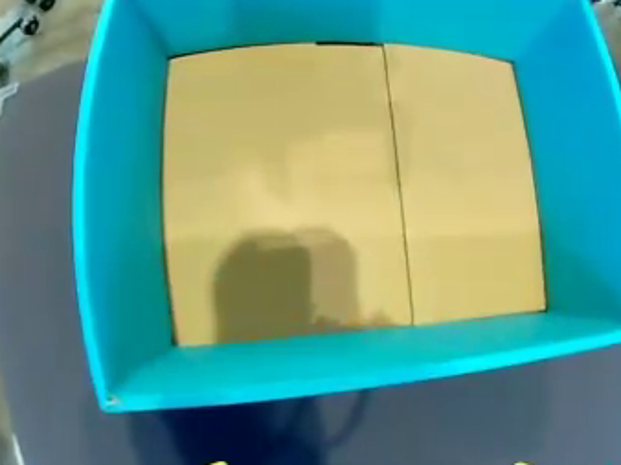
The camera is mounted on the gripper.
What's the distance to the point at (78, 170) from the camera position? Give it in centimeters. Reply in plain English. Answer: The point at (78, 170) has a depth from the camera of 19.7 centimeters.
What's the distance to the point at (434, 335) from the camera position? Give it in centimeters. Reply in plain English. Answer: The point at (434, 335) has a depth from the camera of 27.0 centimeters.
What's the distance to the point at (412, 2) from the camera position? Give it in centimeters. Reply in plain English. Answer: The point at (412, 2) has a depth from the camera of 28.8 centimeters.
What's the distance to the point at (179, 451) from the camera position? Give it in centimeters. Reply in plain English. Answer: The point at (179, 451) has a depth from the camera of 31.0 centimeters.
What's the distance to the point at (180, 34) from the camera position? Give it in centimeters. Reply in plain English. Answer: The point at (180, 34) has a depth from the camera of 31.2 centimeters.
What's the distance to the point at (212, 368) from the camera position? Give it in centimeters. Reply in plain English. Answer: The point at (212, 368) has a depth from the camera of 23.2 centimeters.
